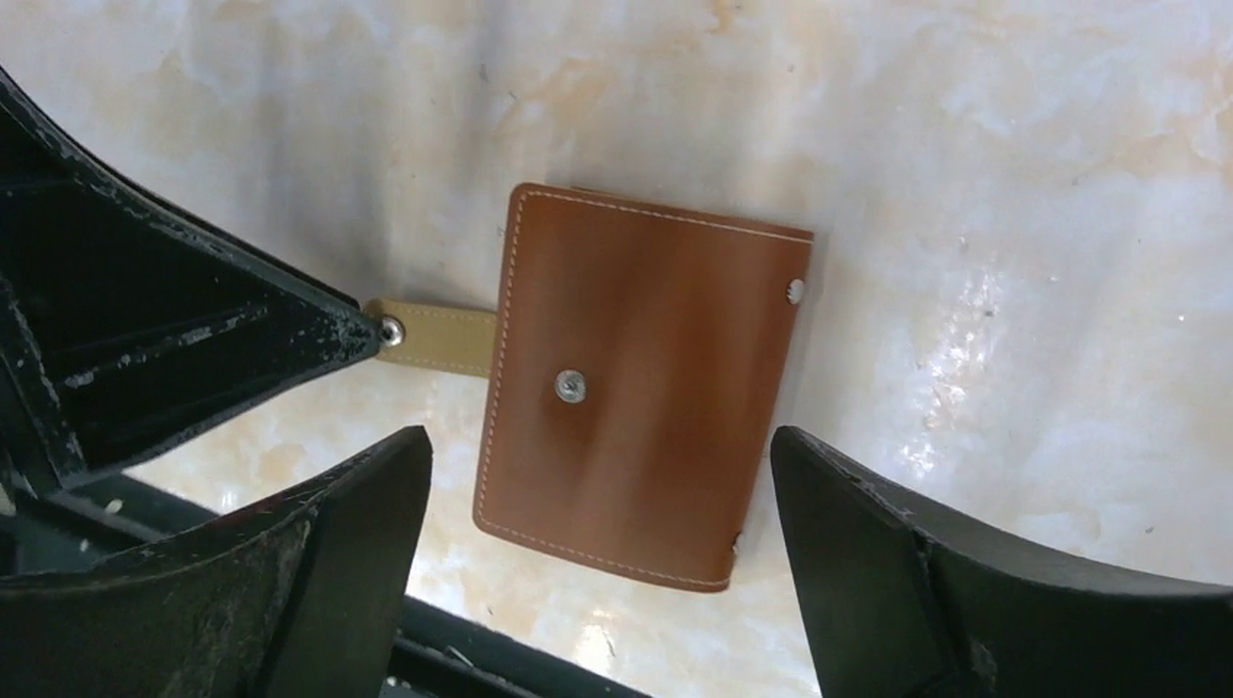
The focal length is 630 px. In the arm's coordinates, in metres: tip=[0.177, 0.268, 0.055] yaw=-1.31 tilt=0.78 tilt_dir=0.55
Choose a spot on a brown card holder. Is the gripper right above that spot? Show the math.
Brown card holder: pixel (649, 306)
Going straight down, the gripper lands at: (626, 416)
Error right in the picture: about 0.007 m
Error up in the picture: about 0.030 m
Picture right, in the arm's axes = (cos(yaw), sin(yaw)) = (cos(-1.31), sin(-1.31)) = (0.258, -0.966)
Picture up, in the arm's axes = (-sin(yaw), cos(yaw)) = (0.966, 0.258)
Move = error right * picture right + error up * picture up = 0.007 * (0.258, -0.966) + 0.030 * (0.966, 0.258) = (0.031, 0.001) m
Goal = tip + move = (0.177, 0.268) + (0.031, 0.001) = (0.208, 0.269) m
Distance to move = sqrt(0.031^2 + 0.001^2) = 0.031 m
Lined up (within 0.02 m)? 0.031 >= 0.02, so no
